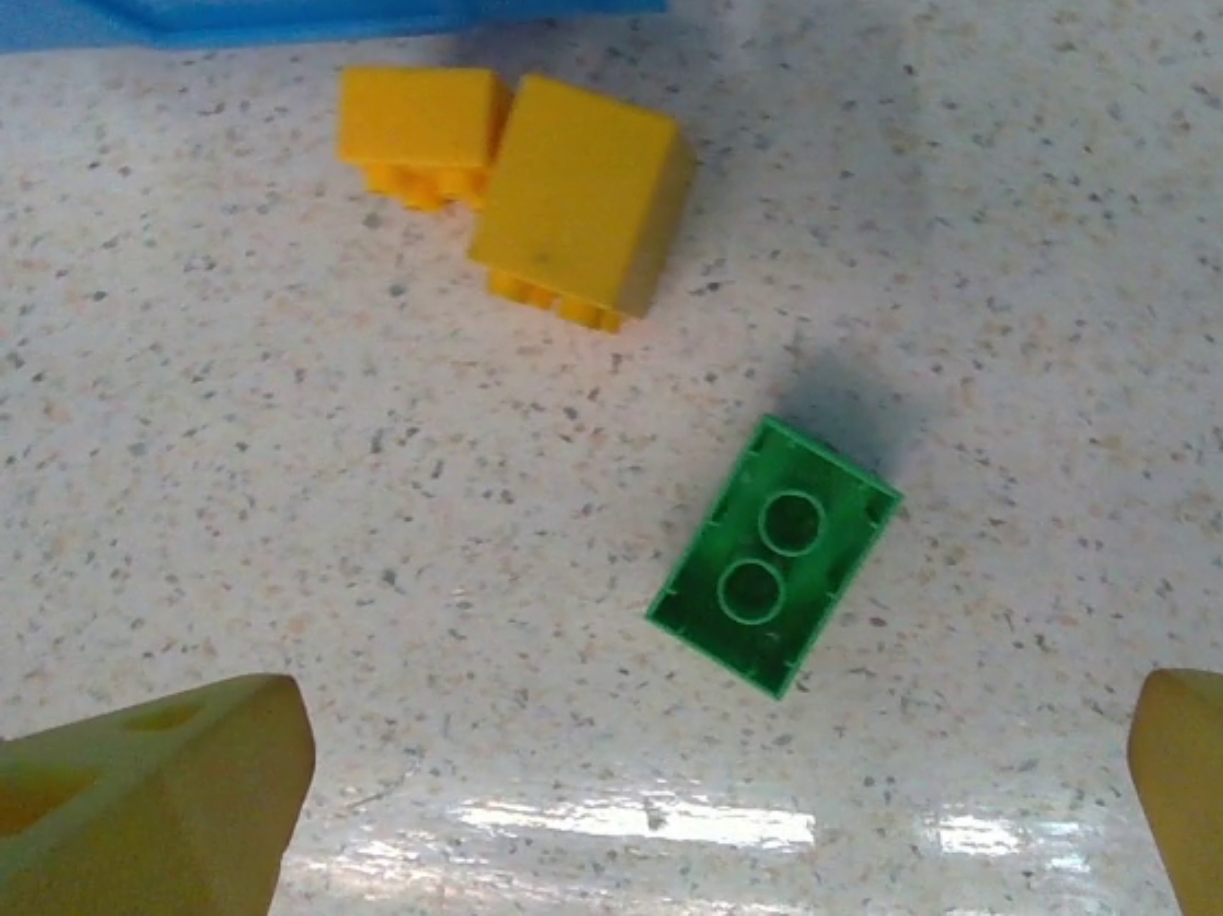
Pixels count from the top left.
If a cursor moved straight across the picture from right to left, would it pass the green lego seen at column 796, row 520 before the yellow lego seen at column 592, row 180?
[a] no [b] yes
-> [b] yes
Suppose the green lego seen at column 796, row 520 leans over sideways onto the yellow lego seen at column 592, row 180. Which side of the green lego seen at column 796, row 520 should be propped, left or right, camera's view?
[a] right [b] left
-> [b] left
